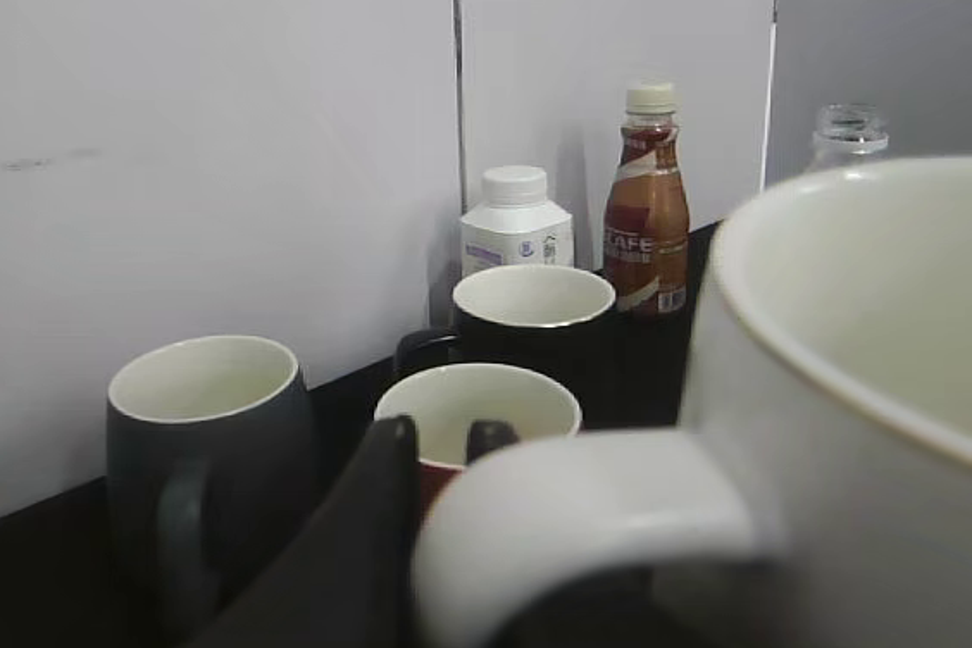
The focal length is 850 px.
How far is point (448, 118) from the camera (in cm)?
54.7
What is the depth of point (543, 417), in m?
0.333
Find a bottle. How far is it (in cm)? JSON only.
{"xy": [648, 209], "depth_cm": 56.7}
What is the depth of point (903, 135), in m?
0.743
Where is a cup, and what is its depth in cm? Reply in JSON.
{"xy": [211, 454], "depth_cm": 31.9}
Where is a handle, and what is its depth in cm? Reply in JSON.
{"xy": [188, 583], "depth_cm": 29.6}
